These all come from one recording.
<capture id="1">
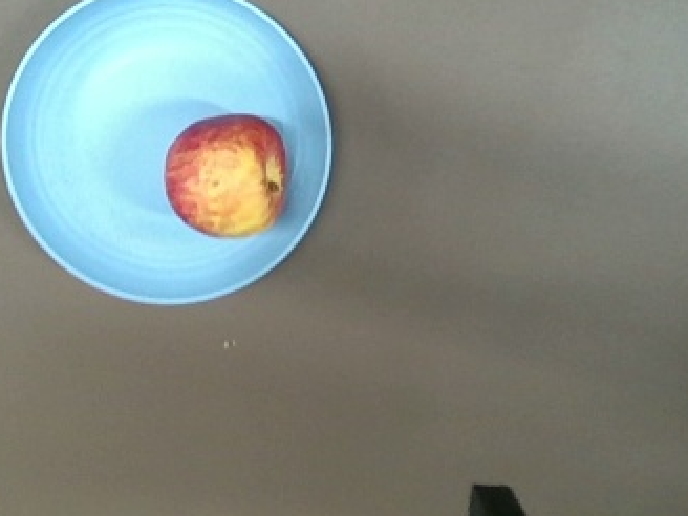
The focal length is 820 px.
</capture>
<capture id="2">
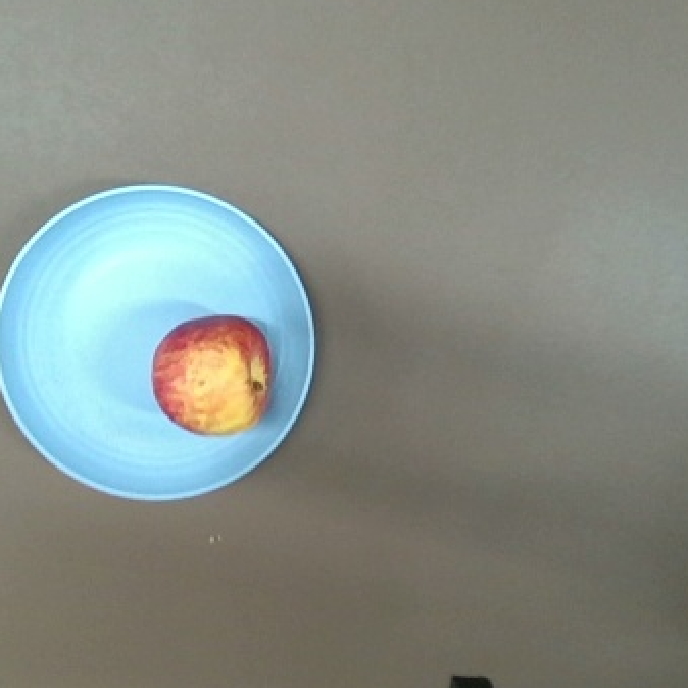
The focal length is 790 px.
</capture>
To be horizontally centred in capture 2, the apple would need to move right.
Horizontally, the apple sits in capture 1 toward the left.
